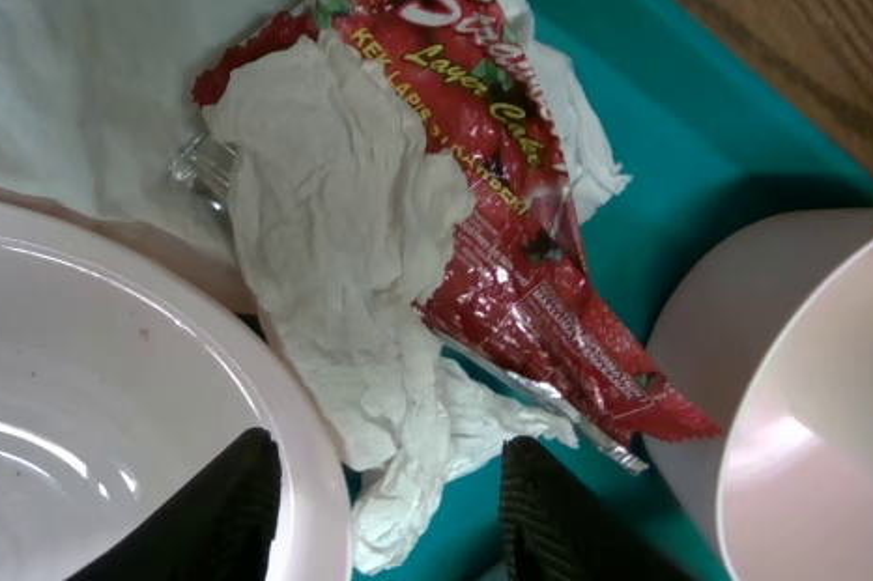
If the end effector travels 0.04 metres straight along where it's pointed, does it stop short of the cup at [821, 486]? (Y/N) -> Y
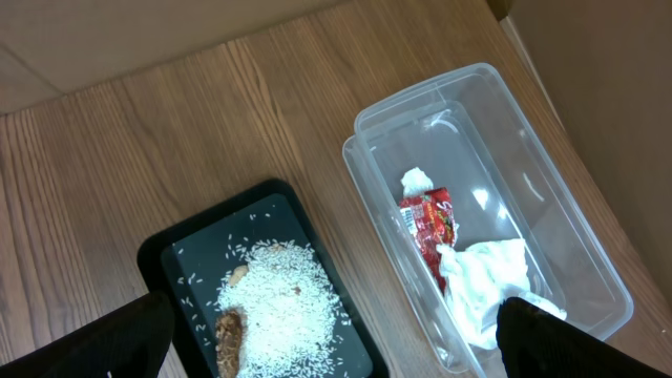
If the end effector travels 0.14 metres straight along where it's pointed, does it stop short of the black tray at [185, 251]? (Y/N) -> Y
